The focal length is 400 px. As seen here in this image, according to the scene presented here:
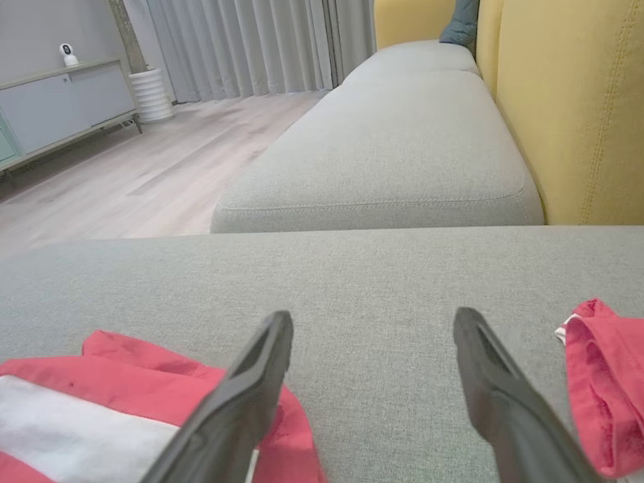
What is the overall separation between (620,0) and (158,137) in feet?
9.85

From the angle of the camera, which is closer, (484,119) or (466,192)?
(466,192)

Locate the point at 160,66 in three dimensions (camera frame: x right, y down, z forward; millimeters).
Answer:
(-1448, -1574, 3985)

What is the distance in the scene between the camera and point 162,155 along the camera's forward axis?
253.4cm

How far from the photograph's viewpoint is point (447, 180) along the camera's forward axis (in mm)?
624

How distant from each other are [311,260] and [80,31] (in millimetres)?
3524

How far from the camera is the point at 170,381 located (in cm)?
21.0

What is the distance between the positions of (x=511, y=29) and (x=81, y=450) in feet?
4.18

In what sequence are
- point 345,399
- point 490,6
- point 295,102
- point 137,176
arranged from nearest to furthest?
point 345,399 < point 490,6 < point 137,176 < point 295,102

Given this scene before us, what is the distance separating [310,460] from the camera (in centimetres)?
18.9

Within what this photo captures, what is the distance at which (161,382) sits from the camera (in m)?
0.21

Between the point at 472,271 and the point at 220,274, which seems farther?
the point at 220,274

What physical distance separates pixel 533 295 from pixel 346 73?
3741mm

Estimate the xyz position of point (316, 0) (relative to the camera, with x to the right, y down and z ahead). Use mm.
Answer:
(-31, -1946, 3488)

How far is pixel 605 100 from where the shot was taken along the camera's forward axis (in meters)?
0.45

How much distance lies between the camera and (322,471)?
20.4cm

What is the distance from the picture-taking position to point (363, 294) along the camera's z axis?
33.7 cm

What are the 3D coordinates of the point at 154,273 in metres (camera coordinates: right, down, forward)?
(-0.179, 0.036, 0.449)

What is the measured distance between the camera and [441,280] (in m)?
0.34

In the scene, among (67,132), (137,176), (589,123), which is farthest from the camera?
(67,132)

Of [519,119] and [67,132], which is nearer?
[519,119]

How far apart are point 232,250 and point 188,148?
90.37 inches

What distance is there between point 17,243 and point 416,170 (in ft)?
5.52
